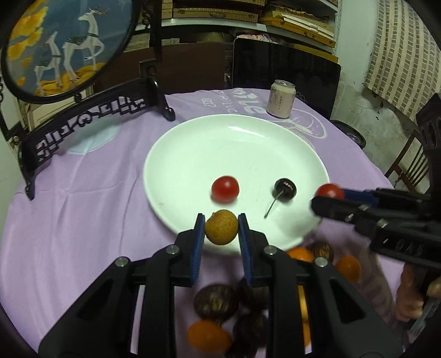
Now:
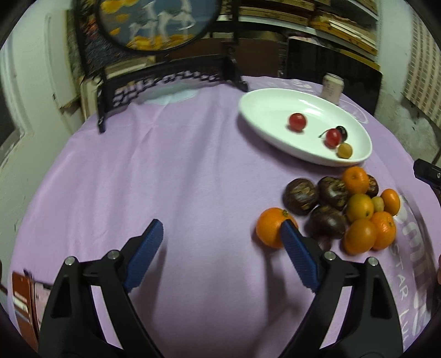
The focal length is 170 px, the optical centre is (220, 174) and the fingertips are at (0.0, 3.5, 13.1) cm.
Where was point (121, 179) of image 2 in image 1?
[50, 272]
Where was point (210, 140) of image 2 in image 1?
[117, 217]
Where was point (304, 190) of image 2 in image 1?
[216, 304]
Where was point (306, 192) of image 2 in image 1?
[219, 306]
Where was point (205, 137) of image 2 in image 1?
[113, 212]
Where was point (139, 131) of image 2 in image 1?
[55, 206]
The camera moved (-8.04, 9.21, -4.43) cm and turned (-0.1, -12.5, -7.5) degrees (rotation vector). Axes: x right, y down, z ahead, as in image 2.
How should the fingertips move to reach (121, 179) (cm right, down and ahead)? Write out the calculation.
Same point in image 1: (50, 272)
Lens distortion: too large to triangulate
Depth ≈ 19.3 cm
Right of the camera ≈ -12.9 cm
Down from the camera ≈ 0.6 cm
Offset = (right, down, depth) - fingertips = (-12.9, 0.6, 19.3) - (0.0, 3.5, 13.1) = (-12.9, -2.9, 6.2) cm
Between the fingers? no
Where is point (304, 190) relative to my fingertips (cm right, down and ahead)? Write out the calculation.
Same point in image 1: (216, 304)
Lens distortion: too large to triangulate
Depth ≈ 15.8 cm
Right of the camera ≈ 8.5 cm
Down from the camera ≈ 1.6 cm
Offset = (right, down, depth) - fingertips = (8.5, 1.6, 15.8) - (0.0, 3.5, 13.1) = (8.5, -1.9, 2.7) cm
Between the fingers? no
